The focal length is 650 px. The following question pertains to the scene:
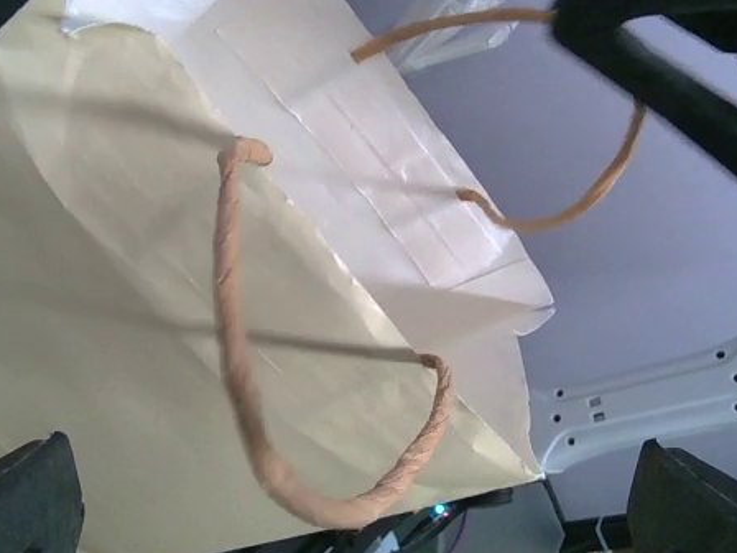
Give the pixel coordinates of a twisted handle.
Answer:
(226, 316)

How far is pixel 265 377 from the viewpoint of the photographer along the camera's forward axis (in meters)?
0.214

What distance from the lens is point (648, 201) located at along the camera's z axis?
0.724 meters

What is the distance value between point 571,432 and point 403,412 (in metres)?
0.293

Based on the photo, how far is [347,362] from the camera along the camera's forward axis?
0.202 m

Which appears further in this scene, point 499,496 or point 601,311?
point 601,311

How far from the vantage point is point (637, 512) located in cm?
9.5

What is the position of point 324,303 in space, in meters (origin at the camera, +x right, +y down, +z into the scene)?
(-0.013, 0.008, 0.187)

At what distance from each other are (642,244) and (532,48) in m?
0.259

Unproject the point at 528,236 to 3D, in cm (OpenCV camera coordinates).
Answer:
(19.7, -5.0, 79.9)

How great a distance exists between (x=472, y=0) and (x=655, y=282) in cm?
38.2

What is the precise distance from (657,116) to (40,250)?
0.579 ft

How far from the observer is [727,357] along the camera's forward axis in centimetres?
41.9

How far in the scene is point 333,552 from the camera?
19.83 inches

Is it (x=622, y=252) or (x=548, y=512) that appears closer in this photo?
(x=622, y=252)

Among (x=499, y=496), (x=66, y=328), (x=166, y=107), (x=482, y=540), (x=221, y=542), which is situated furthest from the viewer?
(x=482, y=540)

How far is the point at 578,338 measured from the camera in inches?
31.61

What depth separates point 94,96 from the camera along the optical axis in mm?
162
